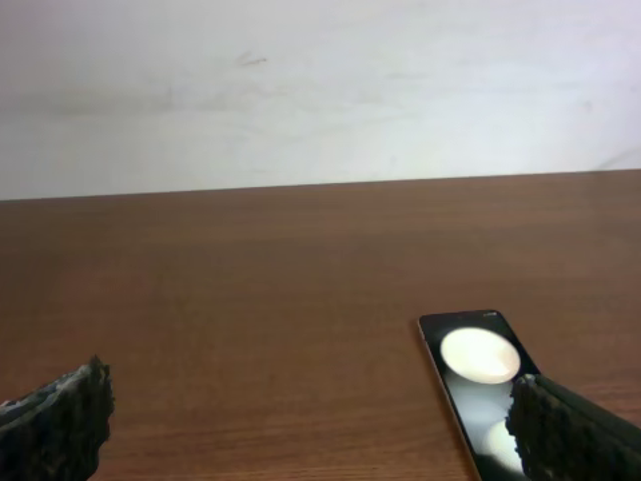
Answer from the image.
**Question:** From the wrist camera view, how far is the phone from the fingertips?
**Answer:** 26.4 centimetres

